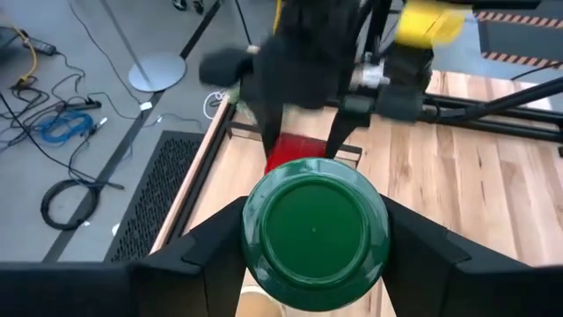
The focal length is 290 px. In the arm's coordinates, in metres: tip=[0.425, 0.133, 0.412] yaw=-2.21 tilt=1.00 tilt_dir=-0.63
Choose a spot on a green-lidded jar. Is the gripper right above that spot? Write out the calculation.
Green-lidded jar: at (314, 231)
Where the gripper would land: (309, 210)
Offset right in the picture ≈ 0.000 m
Offset up in the picture ≈ -0.018 m
Picture right, in the arm's axes = (cos(yaw), sin(yaw)) = (cos(-2.21), sin(-2.21)) = (-0.597, -0.803)
Picture up, in the arm's axes = (-sin(yaw), cos(yaw)) = (0.803, -0.597)
Move = offset right · picture right + offset up · picture up = 0.000 · (-0.597, -0.803) + (-0.018) · (0.803, -0.597) = (-0.014, 0.011) m
New position = tip + move = (0.425, 0.133) + (-0.014, 0.011) = (0.411, 0.144) m
Distance to move = √((-0.014)² + 0.011²) = 0.018 m
Lined up (within 0.02 m)? 0.018 < 0.02, so yes
